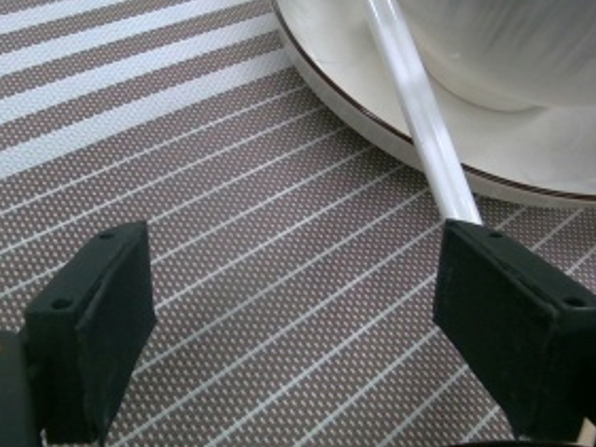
- I'd like the distance from the camera to the striped mat at column 121, row 128.
- I'd say 157 millimeters.
- Quick one: pixel column 478, row 439 nearer the lens than pixel column 240, row 81?
- Yep
- What distance separates pixel column 584, row 18 from the camera?
- Around 127 millimeters.
- What distance is pixel column 141, row 18 from the camera at?
- I'd estimate 190 millimeters.
- Quick one: depth of pixel column 387, row 147?
- Estimated at 149 millimeters.
- Which would the camera see as farther away: pixel column 5, row 32 or pixel column 514, row 60?
- Pixel column 5, row 32 lies farther out.
- In three-dimensional space, how far apart are the striped mat at column 121, row 128 and pixel column 387, row 147?
- I get 91 millimeters.
